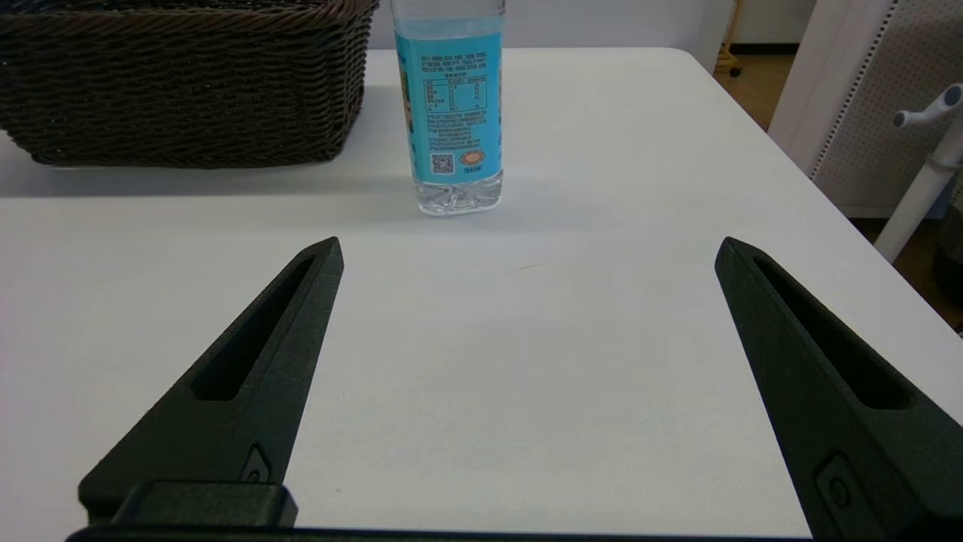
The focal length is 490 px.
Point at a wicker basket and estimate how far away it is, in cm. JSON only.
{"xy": [181, 83], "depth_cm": 29.7}
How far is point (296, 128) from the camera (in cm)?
32.3
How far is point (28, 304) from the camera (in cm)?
24.0
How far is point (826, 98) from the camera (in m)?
1.334
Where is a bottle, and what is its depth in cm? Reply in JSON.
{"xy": [451, 113], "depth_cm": 25.2}
